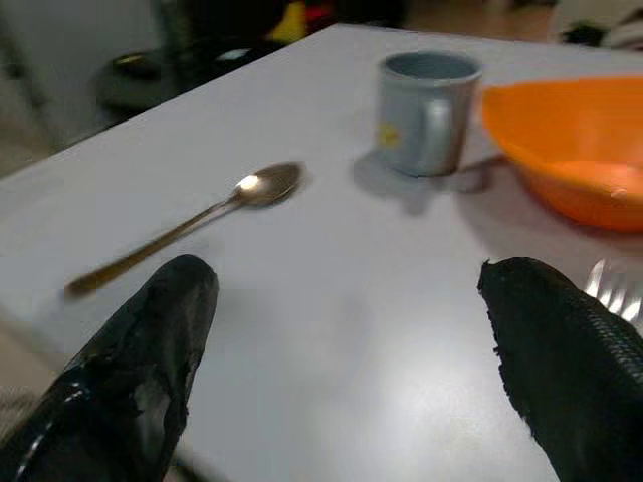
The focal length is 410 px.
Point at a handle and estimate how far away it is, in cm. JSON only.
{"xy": [90, 281], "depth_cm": 25.7}
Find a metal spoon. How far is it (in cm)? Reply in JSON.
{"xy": [271, 185], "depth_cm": 32.6}
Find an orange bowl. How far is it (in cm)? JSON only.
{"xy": [590, 171], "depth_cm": 32.9}
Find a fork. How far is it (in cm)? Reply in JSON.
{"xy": [619, 293], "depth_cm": 23.2}
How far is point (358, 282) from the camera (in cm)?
25.3
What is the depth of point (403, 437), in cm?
18.2
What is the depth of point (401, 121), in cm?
30.4
